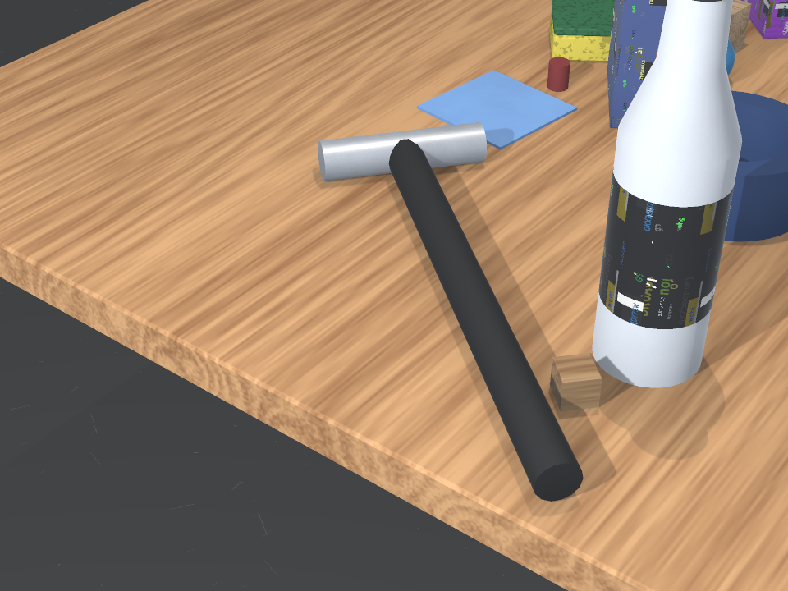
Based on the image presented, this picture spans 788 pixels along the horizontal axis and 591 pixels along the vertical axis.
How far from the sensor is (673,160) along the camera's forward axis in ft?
1.997

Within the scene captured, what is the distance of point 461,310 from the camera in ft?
2.342

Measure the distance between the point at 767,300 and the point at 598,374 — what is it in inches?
5.78

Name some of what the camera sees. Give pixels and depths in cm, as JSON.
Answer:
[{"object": "tile", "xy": [498, 107], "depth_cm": 93.5}, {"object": "hammer", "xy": [465, 286], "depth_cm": 72.3}]

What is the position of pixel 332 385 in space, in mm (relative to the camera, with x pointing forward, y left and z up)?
(693, 33, -48)

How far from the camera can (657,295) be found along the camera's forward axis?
0.655 m

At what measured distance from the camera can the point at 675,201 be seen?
0.621m

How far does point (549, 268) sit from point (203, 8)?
1.479 feet

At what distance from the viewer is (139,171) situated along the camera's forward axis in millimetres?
869

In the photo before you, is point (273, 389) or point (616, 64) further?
point (616, 64)

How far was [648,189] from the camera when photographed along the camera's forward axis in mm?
623

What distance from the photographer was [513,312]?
2.442 ft

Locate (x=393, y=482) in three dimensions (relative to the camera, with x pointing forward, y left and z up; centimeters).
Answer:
(66.1, 0.0, -9.6)

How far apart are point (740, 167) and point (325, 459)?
993mm

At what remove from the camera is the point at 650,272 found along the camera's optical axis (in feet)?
2.126

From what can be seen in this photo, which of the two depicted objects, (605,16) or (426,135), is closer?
(426,135)

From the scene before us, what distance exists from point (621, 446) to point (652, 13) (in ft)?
1.116

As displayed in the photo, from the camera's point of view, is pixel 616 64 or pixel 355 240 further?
pixel 616 64
